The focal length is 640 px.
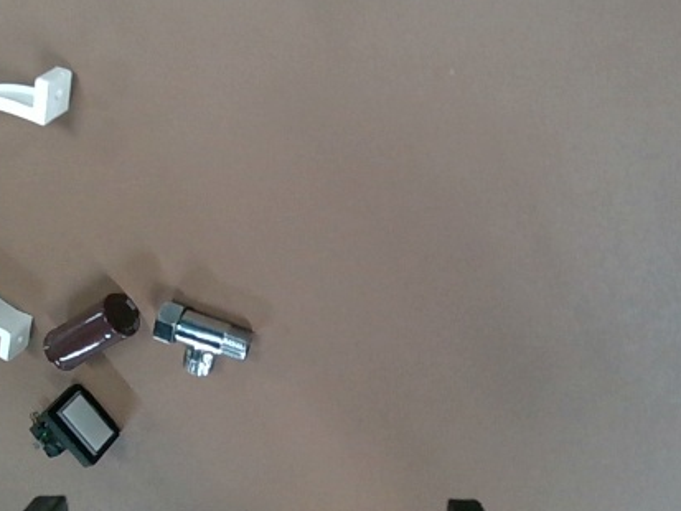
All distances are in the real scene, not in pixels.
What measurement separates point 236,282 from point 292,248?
4.3 centimetres

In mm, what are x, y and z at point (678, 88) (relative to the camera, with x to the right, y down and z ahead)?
(148, -73, 294)

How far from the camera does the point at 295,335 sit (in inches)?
15.15

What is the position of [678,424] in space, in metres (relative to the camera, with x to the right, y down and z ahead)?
(0.187, 0.094, 0.361)

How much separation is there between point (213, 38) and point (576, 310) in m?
0.234

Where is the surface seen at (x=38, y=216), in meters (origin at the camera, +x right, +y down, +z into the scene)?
(-0.187, -0.024, 0.386)

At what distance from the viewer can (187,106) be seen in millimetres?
339

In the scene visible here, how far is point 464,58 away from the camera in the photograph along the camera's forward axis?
0.305 metres

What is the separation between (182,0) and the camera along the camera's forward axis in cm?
31.8

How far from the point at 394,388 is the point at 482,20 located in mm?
209

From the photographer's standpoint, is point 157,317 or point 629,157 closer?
point 629,157

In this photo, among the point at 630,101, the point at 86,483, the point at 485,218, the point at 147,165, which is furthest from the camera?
the point at 86,483

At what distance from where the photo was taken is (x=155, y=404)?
0.430 meters

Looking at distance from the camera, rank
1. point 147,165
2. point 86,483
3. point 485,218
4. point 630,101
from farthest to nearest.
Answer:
point 86,483, point 147,165, point 485,218, point 630,101

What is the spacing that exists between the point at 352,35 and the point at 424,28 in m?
0.034

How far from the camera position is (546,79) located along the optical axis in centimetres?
30.2

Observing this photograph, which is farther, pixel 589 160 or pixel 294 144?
pixel 294 144

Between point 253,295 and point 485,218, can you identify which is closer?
point 485,218

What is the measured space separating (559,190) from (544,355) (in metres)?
0.095

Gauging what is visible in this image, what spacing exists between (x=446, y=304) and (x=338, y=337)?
67 millimetres

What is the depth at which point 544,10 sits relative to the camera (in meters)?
0.291

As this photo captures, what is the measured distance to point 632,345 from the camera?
13.66 inches

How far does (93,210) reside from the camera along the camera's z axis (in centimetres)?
37.7
